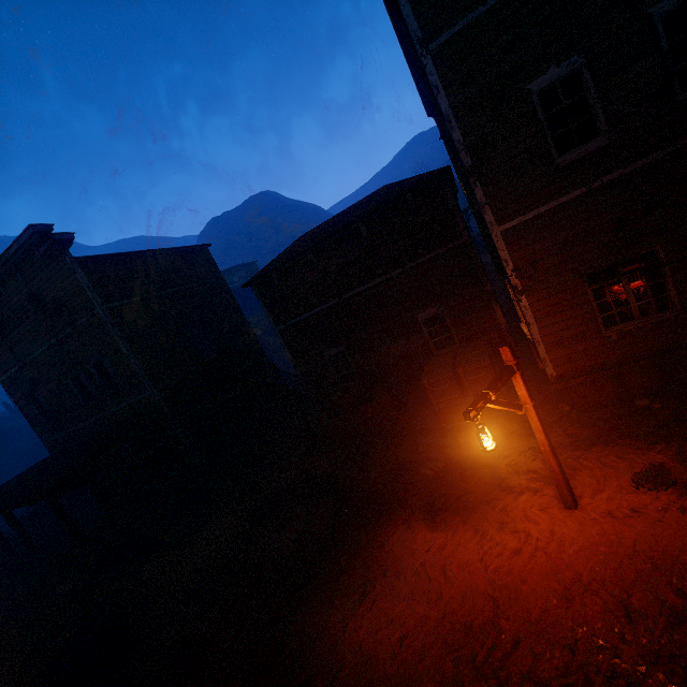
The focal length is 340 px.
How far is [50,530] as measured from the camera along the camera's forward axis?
1734 cm

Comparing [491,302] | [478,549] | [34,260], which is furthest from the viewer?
[34,260]

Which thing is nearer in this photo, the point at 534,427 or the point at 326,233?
the point at 534,427

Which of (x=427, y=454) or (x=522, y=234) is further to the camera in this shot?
(x=427, y=454)

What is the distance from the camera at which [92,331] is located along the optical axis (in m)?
14.7

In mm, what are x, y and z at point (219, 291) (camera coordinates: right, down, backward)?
(-7394, -3105, -20484)

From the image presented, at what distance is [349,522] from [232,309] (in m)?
15.4

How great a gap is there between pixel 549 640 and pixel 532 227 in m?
7.36

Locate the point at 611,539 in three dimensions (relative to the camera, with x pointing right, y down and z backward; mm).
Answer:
(4310, 3152, -5527)

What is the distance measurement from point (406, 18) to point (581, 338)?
7.89 meters

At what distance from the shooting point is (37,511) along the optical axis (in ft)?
65.0

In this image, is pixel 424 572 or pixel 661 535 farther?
pixel 424 572

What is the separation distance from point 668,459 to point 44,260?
20.8 meters

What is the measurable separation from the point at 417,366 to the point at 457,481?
194 inches

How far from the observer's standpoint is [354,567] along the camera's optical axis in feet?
24.4

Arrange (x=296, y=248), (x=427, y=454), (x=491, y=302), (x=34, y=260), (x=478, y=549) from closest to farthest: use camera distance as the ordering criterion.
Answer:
(x=478, y=549)
(x=427, y=454)
(x=491, y=302)
(x=296, y=248)
(x=34, y=260)

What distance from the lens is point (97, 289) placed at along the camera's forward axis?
46.8 feet

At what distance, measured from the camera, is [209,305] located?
63.7 feet

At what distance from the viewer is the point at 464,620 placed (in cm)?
543

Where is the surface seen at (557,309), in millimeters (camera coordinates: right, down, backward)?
(4961, -783, -7957)

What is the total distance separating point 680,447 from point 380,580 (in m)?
6.23

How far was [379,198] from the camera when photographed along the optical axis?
11.8 m

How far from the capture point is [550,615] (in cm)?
495
